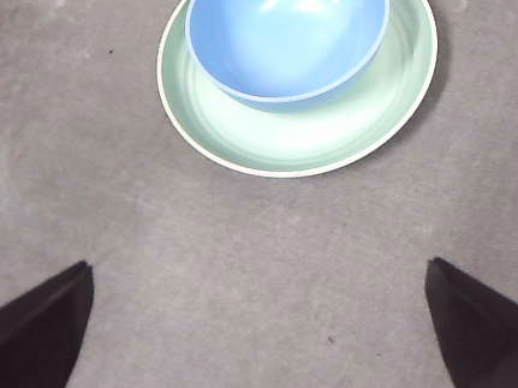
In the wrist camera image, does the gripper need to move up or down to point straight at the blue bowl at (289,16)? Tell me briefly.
Needs to go up.
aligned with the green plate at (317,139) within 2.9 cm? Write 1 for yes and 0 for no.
0
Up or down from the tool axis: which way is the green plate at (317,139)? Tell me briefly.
It's down.
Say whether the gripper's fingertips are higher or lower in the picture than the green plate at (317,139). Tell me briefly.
In the picture, the gripper's fingertips appear lower than the green plate at (317,139).
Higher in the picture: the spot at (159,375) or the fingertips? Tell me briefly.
In the picture, the fingertips appear higher than the spot at (159,375).
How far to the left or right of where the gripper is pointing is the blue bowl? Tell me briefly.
I'd say 2.3 cm to the right.
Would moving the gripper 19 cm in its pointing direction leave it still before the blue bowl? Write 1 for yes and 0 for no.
1
